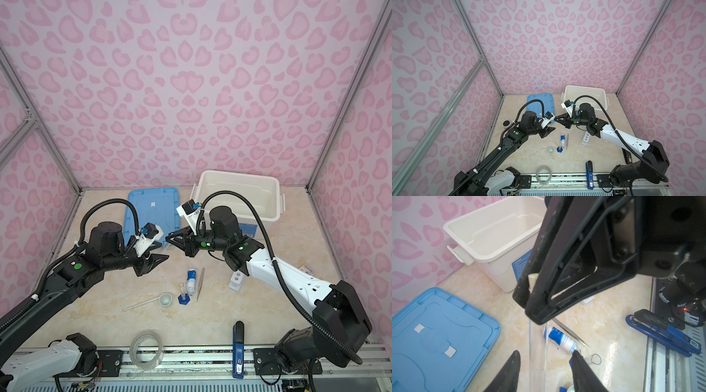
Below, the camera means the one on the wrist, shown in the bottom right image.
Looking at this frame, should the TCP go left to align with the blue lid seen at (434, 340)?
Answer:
yes
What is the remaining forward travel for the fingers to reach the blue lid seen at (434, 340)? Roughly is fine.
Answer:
17 cm
